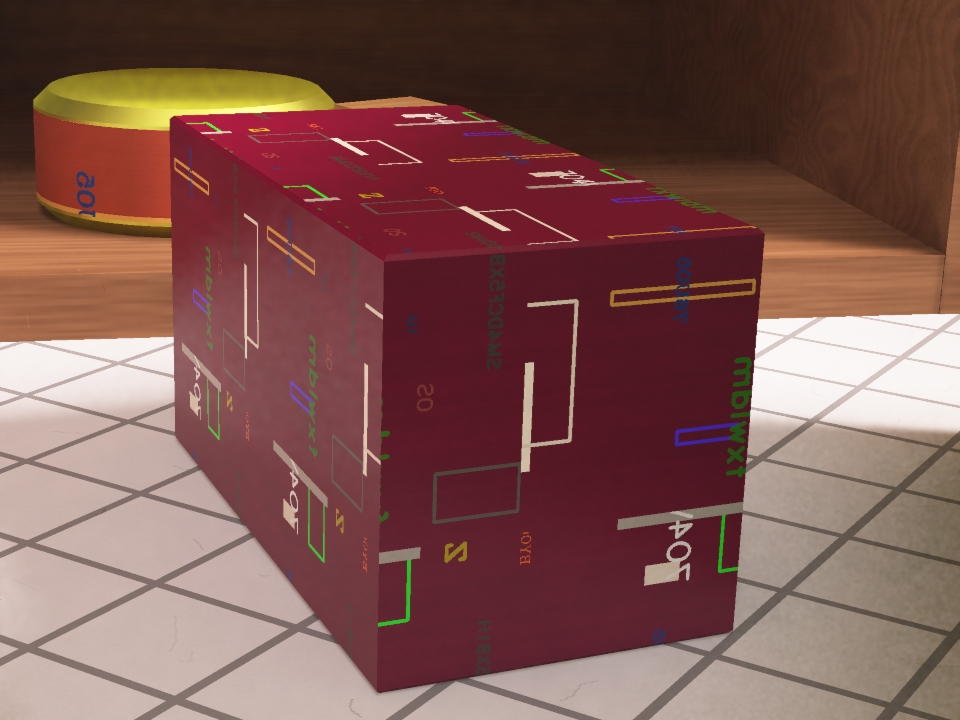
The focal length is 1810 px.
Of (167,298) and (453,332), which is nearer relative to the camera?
(453,332)

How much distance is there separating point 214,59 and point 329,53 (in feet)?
0.150

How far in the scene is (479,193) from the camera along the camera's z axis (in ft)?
0.990

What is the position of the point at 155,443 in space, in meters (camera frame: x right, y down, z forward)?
(-0.069, 0.018, 0.384)

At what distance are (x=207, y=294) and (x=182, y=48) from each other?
0.383 meters

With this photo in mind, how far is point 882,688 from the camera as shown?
28.7 cm

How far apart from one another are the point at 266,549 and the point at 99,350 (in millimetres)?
135

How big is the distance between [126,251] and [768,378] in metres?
0.169

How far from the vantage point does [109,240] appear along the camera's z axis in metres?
0.484

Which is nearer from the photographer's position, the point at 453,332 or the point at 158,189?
the point at 453,332

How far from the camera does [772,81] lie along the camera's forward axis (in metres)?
0.619

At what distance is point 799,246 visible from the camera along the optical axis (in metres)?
0.503

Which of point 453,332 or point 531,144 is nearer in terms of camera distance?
point 453,332

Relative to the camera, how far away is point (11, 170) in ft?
1.866

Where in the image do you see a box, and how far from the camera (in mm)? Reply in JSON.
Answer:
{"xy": [464, 383], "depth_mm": 269}

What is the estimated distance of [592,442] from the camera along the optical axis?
0.281m

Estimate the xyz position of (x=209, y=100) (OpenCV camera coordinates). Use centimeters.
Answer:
(-7.4, -7.1, 49.4)

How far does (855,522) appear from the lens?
1.160 ft
